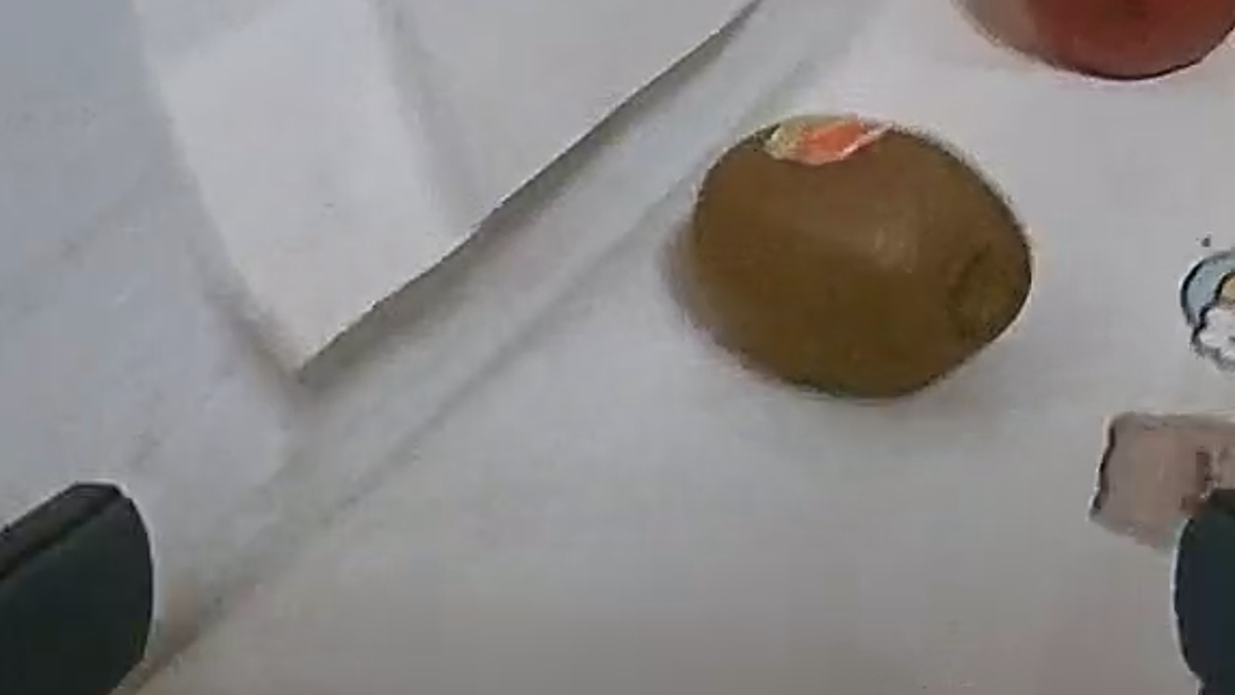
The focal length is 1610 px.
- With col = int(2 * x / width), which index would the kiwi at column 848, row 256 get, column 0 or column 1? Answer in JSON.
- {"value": "column 1"}
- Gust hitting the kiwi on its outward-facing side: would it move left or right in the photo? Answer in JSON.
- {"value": "left"}
